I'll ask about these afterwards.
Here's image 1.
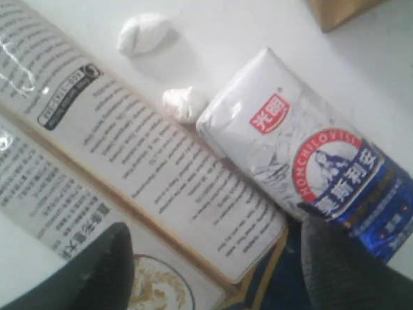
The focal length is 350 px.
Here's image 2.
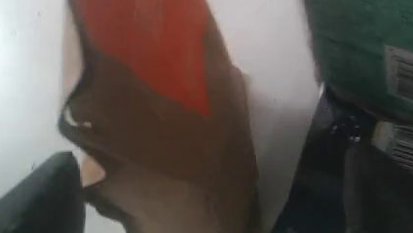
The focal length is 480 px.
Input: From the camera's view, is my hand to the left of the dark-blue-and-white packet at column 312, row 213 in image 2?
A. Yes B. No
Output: A
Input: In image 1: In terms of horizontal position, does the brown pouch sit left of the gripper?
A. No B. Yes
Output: A
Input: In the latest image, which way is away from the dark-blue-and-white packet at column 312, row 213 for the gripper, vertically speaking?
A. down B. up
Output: B
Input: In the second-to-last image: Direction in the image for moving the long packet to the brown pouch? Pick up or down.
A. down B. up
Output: B
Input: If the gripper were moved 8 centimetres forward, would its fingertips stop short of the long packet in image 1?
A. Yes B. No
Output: B
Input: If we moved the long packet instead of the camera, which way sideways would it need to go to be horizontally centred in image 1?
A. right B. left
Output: B
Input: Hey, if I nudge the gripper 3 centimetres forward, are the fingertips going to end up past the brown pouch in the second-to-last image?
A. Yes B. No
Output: B
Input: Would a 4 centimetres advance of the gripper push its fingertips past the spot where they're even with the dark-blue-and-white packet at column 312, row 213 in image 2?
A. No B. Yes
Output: A
